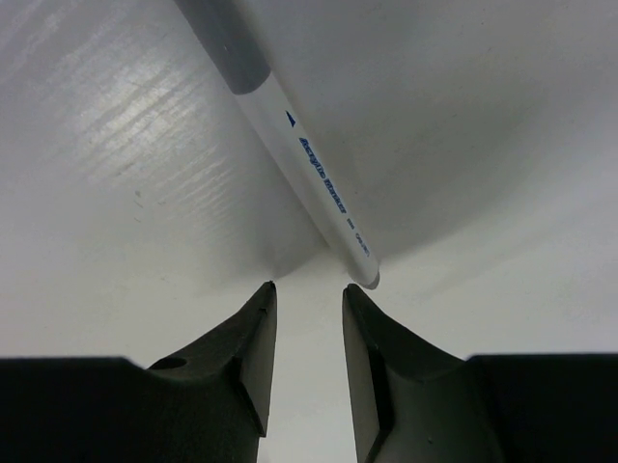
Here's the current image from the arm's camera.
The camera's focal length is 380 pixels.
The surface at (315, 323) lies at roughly 17.7cm from the camera.
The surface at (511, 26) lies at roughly 10.6cm from the camera.
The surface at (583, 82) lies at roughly 11.9cm from the camera.
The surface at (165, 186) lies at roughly 12.4cm from the camera.
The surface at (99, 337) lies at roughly 16.5cm from the camera.
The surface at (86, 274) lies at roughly 14.2cm from the camera.
